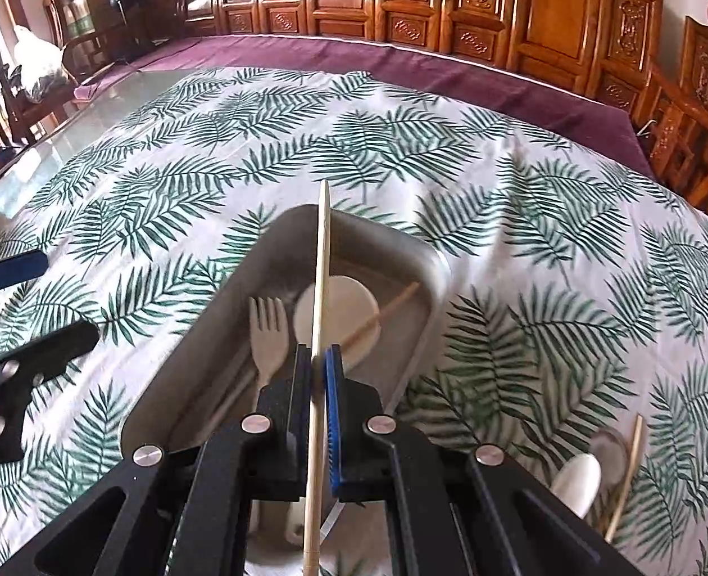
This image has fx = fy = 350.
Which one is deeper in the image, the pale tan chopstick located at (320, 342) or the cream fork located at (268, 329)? Farther: the cream fork
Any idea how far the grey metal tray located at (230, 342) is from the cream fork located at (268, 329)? approx 1.1 inches
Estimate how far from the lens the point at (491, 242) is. That's 11.3 inches.
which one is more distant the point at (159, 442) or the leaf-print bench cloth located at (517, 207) The leaf-print bench cloth located at (517, 207) is further.
